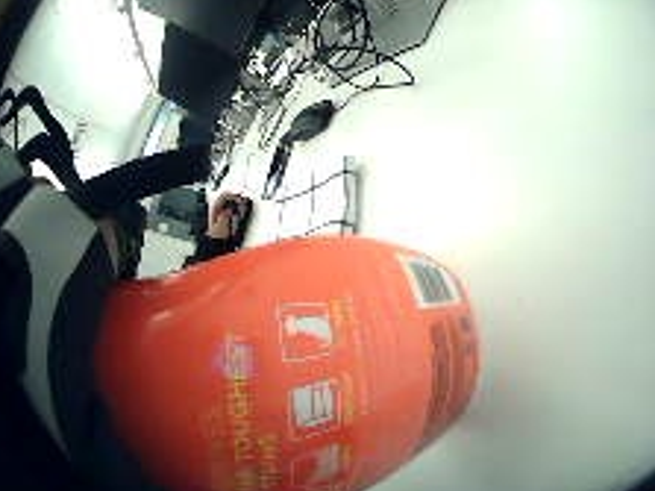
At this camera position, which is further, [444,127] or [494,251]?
[444,127]

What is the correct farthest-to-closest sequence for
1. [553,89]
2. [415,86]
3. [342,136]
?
[342,136] > [415,86] > [553,89]

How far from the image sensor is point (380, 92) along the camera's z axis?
10.05 inches

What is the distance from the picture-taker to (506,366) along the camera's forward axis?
0.093m

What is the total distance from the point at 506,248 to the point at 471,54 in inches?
8.20

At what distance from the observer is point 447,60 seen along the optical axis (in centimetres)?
16.7

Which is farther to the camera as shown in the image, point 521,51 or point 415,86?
point 415,86

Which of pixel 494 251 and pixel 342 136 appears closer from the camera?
pixel 494 251

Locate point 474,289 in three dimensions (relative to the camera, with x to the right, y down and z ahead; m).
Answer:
(0.091, 0.031, 0.120)

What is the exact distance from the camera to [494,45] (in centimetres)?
11.8

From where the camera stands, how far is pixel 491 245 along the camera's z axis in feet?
0.376

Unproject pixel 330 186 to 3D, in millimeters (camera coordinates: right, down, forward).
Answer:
(2, -73, 273)

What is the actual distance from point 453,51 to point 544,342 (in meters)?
0.291

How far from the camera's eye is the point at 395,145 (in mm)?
209

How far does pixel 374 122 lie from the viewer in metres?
0.249

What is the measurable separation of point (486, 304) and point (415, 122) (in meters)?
0.183

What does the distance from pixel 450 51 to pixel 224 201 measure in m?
0.568

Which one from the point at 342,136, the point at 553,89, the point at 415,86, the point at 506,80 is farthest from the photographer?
the point at 342,136

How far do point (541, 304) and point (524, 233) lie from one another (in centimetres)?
4.4

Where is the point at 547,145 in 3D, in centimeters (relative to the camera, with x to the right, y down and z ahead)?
(13.7, -6.1, 8.5)

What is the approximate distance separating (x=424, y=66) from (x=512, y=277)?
0.845 feet

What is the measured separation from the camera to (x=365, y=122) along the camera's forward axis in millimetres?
265

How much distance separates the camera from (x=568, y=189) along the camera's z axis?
7.5 centimetres
